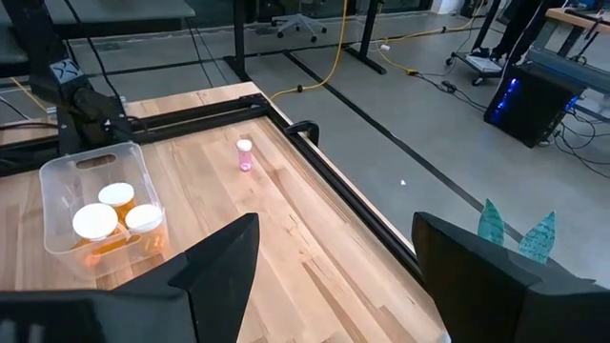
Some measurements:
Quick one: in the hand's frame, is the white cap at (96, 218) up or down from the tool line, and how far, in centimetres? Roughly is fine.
The gripper should go 14 centimetres down.
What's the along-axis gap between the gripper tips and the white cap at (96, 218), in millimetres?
Approx. 242 millimetres.
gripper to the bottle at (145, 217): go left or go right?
Pretty sure it's left.
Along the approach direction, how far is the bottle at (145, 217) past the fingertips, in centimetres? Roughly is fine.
About 28 centimetres.
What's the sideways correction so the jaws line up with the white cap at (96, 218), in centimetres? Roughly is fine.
Something like 28 centimetres to the left.
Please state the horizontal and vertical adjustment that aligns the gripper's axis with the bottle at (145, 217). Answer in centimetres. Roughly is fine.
It's 24 centimetres to the left and 16 centimetres down.
